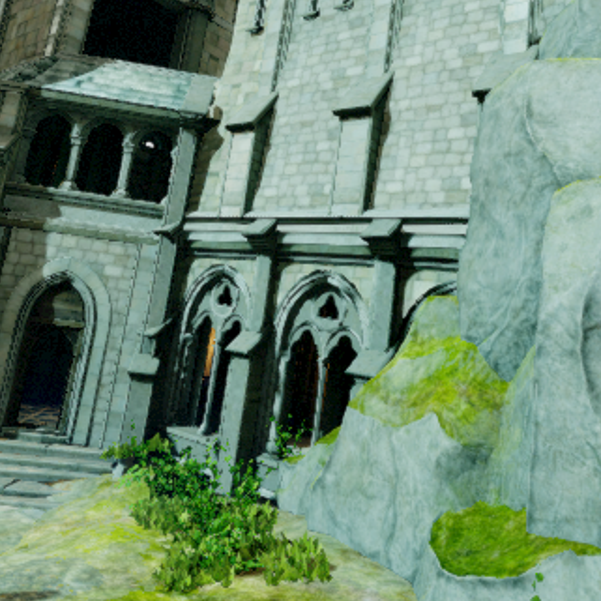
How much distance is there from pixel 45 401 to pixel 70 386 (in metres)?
4.97

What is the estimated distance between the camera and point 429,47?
39.2ft

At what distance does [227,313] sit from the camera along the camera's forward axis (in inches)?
588

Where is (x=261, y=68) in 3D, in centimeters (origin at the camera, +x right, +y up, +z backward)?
(-105, 622, -1520)

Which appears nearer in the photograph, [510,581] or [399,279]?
[510,581]

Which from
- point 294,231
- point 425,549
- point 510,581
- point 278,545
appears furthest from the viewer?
point 294,231

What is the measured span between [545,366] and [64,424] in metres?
12.2

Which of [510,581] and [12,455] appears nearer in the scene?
[510,581]

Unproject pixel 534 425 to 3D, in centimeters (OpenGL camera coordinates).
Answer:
(277, -141, -731)

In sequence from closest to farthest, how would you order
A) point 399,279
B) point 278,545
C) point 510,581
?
point 510,581 < point 278,545 < point 399,279

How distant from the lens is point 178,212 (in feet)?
50.6

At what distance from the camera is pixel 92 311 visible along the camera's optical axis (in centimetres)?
1555

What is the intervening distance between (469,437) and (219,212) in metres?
8.43

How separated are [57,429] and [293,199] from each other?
8060mm

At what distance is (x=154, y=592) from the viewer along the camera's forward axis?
8.38 metres

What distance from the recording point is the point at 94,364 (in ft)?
51.2

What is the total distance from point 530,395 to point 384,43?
328 inches

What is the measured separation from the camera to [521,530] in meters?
7.63

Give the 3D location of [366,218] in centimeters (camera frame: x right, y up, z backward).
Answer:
(133, 171, -1186)

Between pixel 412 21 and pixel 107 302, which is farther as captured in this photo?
pixel 107 302

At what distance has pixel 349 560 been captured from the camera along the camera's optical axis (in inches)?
364

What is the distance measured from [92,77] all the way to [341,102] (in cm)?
793

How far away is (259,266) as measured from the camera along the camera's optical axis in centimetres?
1372
